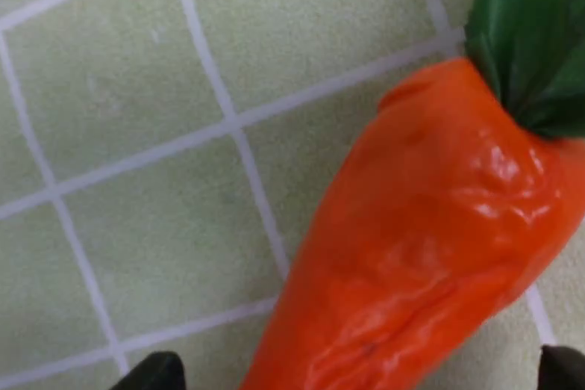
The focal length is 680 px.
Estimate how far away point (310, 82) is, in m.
0.136
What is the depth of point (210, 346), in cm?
15.2
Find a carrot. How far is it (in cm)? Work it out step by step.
Location: (455, 206)
Edges: (379, 108), (549, 262)
Apparent size = sqrt((549 - 379)^2 + (262 - 108)^2) = 229 px
Physical size ≈ 3.6 cm
Distance = focal length * physical size / apparent size = 680 * 3.6 / 229 = 10.7 cm
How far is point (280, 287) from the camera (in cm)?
14.5
